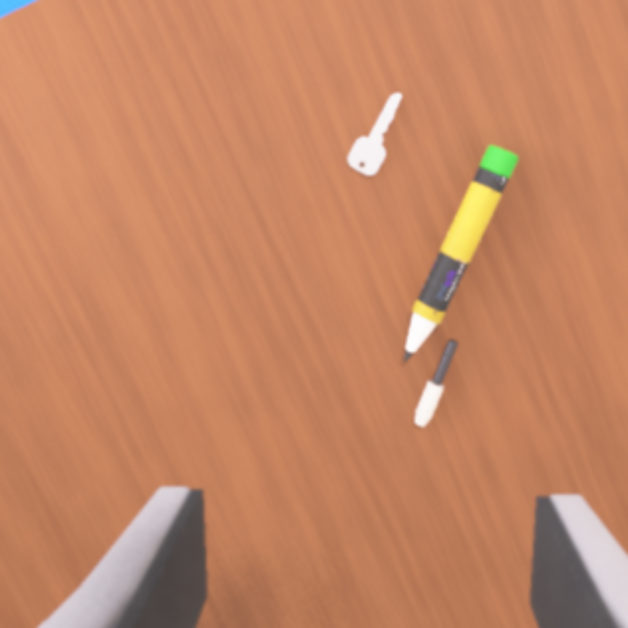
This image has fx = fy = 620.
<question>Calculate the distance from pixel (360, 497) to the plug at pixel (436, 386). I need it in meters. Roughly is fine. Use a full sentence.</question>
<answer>A straight line from pixel (360, 497) to the plug at pixel (436, 386) would be 0.09 m long.</answer>
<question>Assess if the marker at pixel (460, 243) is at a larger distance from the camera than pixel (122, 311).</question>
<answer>no</answer>
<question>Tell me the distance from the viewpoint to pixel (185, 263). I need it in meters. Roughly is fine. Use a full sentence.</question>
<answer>From the viewpoint of this photo, pixel (185, 263) is 0.39 m away.</answer>
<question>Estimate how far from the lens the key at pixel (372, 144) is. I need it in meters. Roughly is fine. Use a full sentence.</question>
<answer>The key at pixel (372, 144) appears at a camera distance of 0.36 m.</answer>
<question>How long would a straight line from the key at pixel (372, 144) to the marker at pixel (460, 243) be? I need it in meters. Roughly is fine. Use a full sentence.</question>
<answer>The distance separating the key at pixel (372, 144) and the marker at pixel (460, 243) is roughly 0.08 m.</answer>
